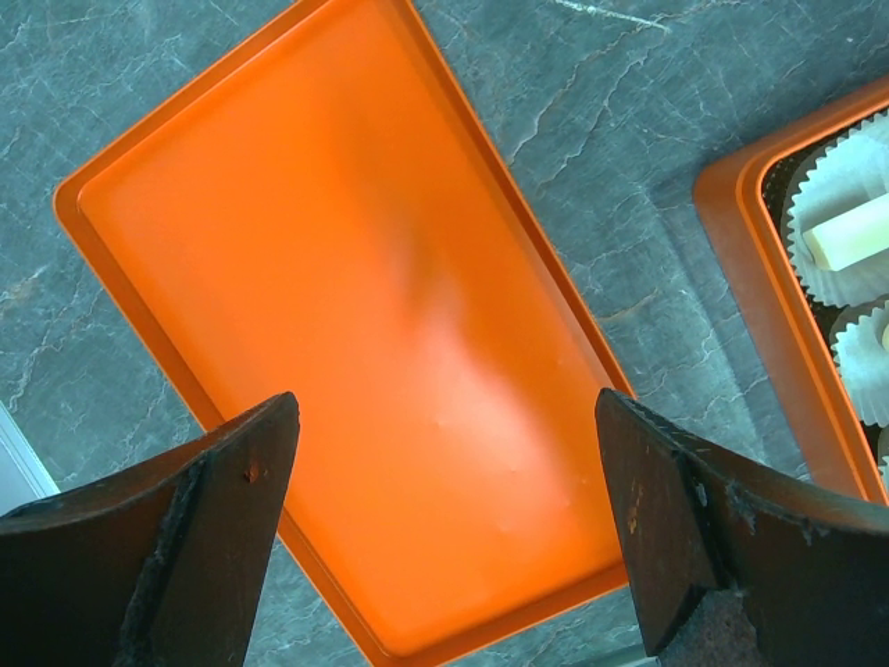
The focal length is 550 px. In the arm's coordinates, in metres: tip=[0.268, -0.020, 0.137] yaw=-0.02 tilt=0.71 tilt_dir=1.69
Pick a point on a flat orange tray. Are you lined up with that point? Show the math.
Flat orange tray: at (347, 278)
Where the gripper would land if it went straight down: (480, 327)
Offset right in the picture ≈ -0.067 m
Offset up in the picture ≈ 0.025 m
Picture right, in the arm's axes = (cos(yaw), sin(yaw)) = (cos(-0.02), sin(-0.02)) = (1.000, -0.020)
Picture up, in the arm's axes = (-sin(yaw), cos(yaw)) = (0.020, 1.000)
Move = offset right × picture right + offset up × picture up = -0.067 × (1.000, -0.020) + 0.025 × (0.020, 1.000) = (-0.067, 0.026) m
Target = tip + move = (0.268, -0.020) + (-0.067, 0.026) = (0.201, 0.006) m
Length of the move = √((-0.067)² + 0.026²) = 0.072 m
Lined up (within 0.02 m)? 0.072 ≥ 0.02, so no
